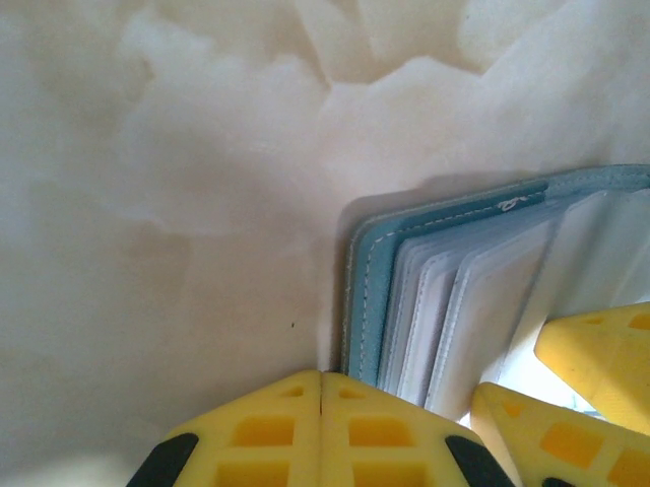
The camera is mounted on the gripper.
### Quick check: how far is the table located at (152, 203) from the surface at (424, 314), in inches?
2.4

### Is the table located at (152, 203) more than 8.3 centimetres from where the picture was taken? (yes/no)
No

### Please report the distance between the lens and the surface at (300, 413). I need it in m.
0.072

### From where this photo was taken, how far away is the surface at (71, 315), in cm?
6.1

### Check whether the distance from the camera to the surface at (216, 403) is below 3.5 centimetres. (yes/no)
No

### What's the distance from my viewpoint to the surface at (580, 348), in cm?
11.8

